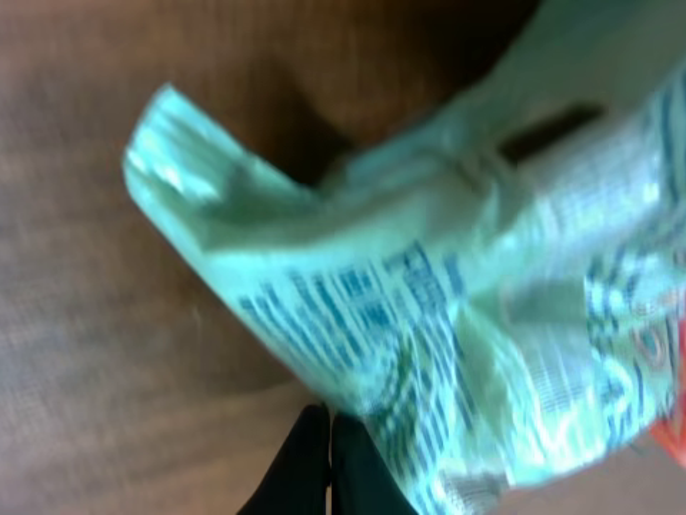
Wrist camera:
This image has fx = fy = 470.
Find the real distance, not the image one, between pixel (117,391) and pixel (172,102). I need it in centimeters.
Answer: roughly 6 cm
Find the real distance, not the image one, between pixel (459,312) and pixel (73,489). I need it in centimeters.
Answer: roughly 9 cm
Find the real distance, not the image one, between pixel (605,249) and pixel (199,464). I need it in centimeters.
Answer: roughly 10 cm
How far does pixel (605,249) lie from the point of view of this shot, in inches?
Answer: roughly 3 in
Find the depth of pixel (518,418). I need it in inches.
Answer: roughly 3 in
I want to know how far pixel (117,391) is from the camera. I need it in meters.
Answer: roughly 0.09 m
